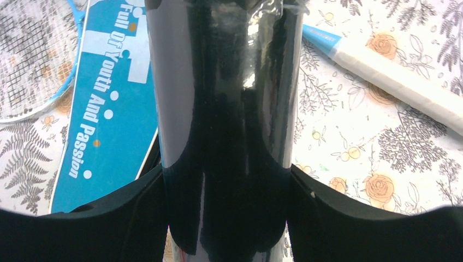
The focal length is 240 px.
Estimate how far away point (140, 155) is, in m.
0.28
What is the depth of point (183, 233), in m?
0.11
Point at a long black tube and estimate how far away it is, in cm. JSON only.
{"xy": [225, 43], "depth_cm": 7.4}
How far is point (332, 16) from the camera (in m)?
0.26
